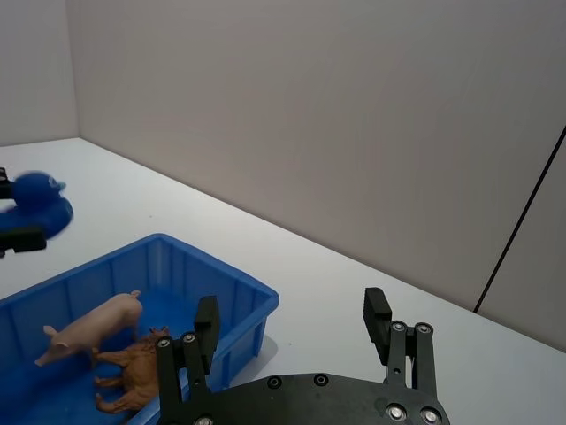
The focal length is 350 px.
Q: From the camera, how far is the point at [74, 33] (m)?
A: 0.793 metres, roughly.
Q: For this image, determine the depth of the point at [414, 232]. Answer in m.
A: The point at [414, 232] sits about 0.504 metres away.
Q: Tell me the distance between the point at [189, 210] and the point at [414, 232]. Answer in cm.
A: 38.6 centimetres or so.
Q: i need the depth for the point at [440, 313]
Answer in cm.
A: 47.0 centimetres from the camera.
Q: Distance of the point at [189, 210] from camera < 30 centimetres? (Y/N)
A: N
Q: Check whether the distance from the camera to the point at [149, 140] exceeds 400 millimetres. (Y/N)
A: Y
